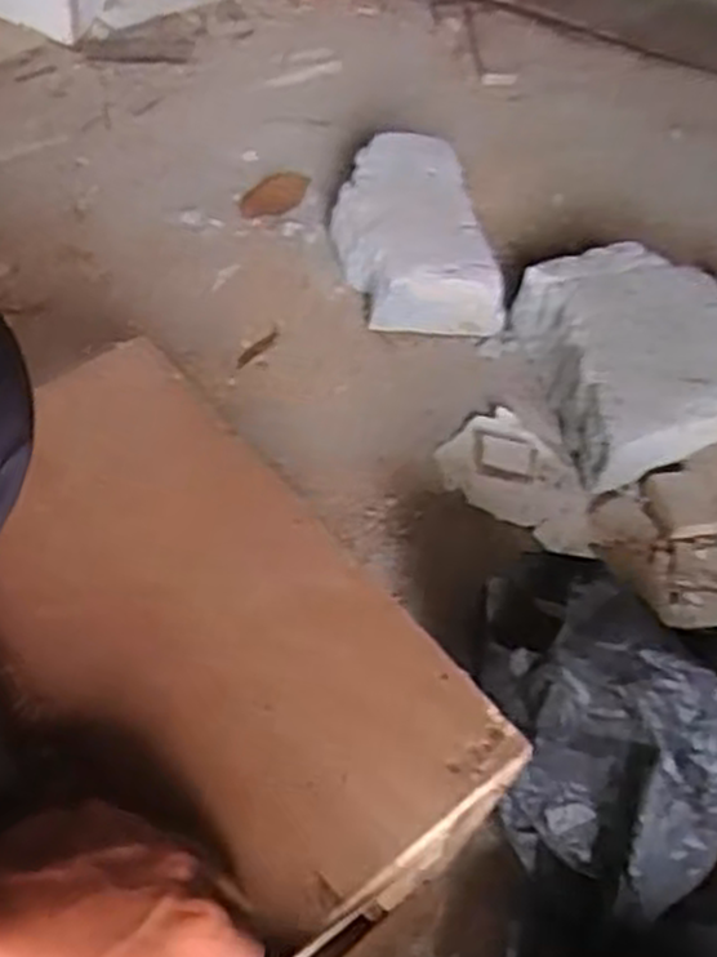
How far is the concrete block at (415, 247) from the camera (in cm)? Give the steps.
Edges: (377, 133), (455, 336)
True span ~ 19.8 cm
Apparent span = sqrt((455 - 377)**2 + (336 - 133)**2) = 217 px
Focal length ~ 1020 px
Distance from the camera = focal length * true span / apparent span = 1020 * 19.8 / 217 = 93.1 cm
